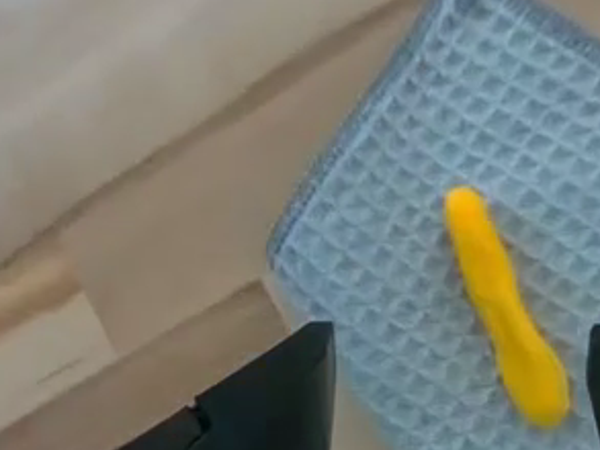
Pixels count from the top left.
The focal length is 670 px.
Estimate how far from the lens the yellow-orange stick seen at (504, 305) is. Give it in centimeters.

Approx. 20.8cm

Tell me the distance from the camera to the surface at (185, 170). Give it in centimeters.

Approx. 26.3cm

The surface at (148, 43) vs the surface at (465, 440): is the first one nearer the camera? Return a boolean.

False

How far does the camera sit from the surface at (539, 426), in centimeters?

Approx. 21.1cm

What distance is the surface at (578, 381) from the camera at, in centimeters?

Approx. 21.1cm

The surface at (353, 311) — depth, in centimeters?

Approx. 23.2cm

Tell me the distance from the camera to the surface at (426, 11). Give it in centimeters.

Approx. 23.8cm

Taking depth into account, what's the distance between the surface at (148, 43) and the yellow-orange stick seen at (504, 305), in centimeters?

Approx. 16.9cm

